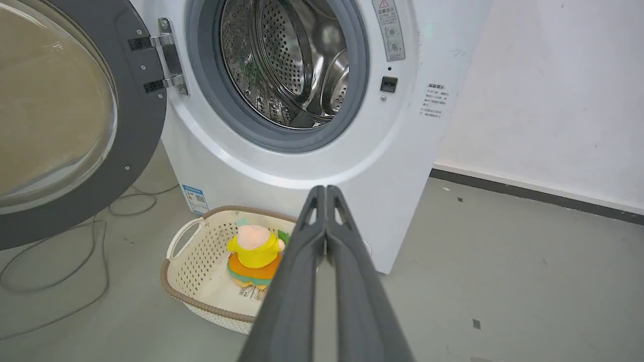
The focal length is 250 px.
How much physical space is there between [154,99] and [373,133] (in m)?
0.405

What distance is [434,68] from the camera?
0.320 meters

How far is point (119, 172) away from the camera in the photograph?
442mm

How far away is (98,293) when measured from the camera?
560mm

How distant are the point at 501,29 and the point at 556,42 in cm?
14.5

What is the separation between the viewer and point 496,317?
0.563m

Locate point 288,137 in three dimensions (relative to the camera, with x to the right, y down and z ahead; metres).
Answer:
(-0.069, -0.089, 0.507)

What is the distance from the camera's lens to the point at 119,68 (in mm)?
383

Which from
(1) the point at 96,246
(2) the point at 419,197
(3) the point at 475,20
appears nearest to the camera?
(3) the point at 475,20

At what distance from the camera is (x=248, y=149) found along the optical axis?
53.3 cm

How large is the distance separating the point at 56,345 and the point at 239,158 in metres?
0.546

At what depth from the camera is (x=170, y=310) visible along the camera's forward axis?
1.777 ft

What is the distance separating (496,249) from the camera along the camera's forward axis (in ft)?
2.341

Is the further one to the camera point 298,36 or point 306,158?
point 298,36

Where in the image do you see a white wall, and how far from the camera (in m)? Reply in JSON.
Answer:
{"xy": [553, 75], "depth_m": 0.662}

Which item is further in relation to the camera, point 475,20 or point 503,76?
point 503,76

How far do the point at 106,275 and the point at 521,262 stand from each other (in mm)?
1115

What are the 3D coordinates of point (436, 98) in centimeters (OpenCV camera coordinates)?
(16.0, -11.4, 34.0)
